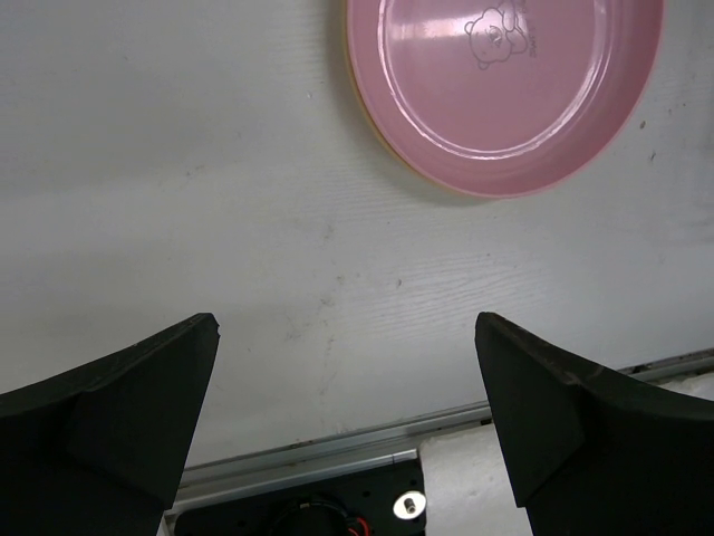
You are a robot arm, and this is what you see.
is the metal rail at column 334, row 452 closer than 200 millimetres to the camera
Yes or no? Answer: No
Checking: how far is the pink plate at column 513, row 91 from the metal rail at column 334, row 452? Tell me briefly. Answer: Looks like 296 millimetres.
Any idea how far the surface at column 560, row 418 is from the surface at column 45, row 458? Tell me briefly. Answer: 93 millimetres
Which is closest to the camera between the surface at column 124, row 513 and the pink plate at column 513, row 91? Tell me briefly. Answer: The surface at column 124, row 513 is closest.
